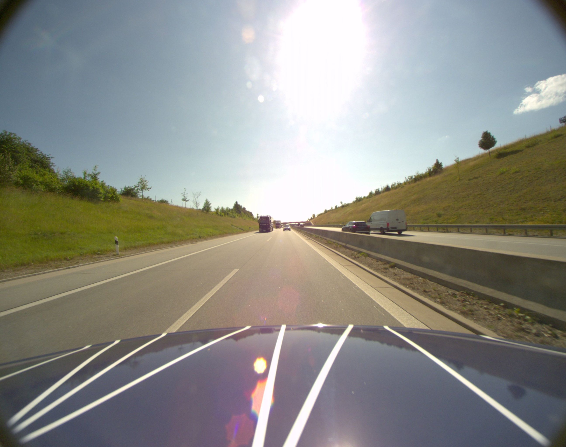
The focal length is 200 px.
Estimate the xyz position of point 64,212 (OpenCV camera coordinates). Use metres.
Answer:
(-16.74, -1.05, 15.18)

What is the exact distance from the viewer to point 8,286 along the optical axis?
6752mm

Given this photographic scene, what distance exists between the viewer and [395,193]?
63482 millimetres

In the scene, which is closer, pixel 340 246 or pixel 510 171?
pixel 340 246

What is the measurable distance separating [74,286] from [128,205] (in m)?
22.0

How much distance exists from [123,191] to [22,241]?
121ft

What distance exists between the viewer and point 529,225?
602 inches

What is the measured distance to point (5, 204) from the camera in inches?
489

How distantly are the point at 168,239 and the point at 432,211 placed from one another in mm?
35705

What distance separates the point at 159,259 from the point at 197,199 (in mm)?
33615

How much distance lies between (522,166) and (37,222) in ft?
170

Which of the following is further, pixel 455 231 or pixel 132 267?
pixel 455 231

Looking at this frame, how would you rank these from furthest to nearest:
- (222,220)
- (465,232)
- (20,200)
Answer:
(222,220), (465,232), (20,200)

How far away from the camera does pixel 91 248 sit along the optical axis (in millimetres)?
11863

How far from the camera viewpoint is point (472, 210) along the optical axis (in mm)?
23204

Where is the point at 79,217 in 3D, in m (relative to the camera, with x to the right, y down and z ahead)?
(-15.12, -0.61, 14.68)

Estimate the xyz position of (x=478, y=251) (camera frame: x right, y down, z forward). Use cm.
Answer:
(863, 114, 883)

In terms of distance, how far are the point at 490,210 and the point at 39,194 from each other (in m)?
41.4

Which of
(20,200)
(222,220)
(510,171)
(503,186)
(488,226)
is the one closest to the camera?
(20,200)

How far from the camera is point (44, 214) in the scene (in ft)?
43.9

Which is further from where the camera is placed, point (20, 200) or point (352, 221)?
point (352, 221)

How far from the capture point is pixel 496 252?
27.3 ft

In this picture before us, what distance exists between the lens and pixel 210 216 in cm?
4737
